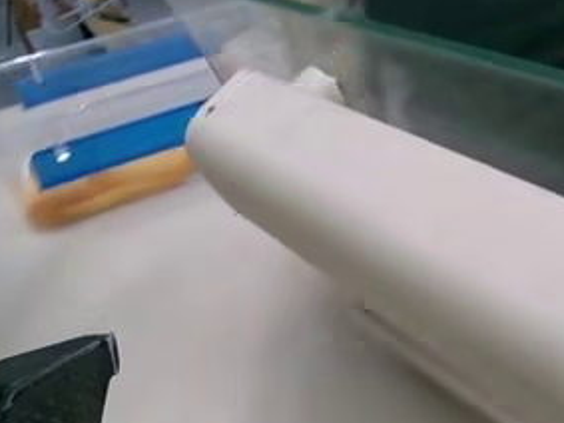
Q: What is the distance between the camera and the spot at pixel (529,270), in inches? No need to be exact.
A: Roughly 4in from the viewpoint.
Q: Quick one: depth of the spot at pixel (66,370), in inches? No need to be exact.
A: The camera is 3in from the spot at pixel (66,370).
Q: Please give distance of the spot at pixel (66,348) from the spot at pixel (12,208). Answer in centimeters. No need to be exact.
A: Close to 44cm.
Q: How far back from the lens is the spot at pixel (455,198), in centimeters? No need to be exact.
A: The spot at pixel (455,198) sits about 12cm away.
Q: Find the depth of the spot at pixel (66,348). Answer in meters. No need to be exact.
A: I'd say 0.09m.
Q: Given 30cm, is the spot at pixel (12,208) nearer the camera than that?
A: no
